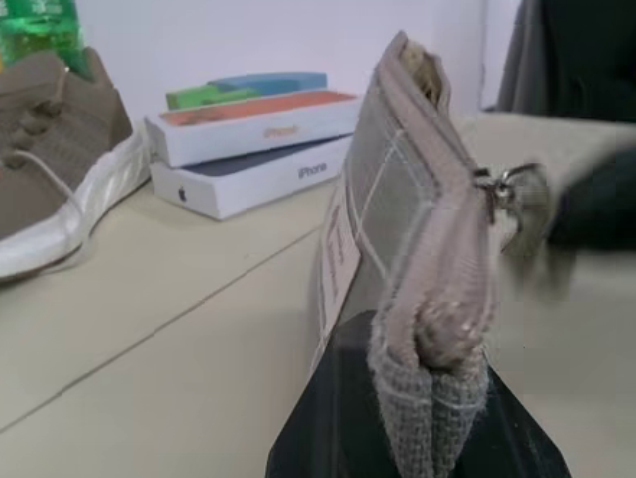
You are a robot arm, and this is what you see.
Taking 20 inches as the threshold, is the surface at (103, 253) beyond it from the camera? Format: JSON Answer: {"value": false}
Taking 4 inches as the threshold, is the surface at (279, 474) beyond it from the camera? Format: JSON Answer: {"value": false}
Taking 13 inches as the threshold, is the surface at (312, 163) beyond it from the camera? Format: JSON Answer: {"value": true}
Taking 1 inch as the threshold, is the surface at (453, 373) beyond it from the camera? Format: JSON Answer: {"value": true}
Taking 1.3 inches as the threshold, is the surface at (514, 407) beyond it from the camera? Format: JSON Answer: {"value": true}
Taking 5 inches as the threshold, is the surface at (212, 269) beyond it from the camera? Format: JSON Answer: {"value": true}
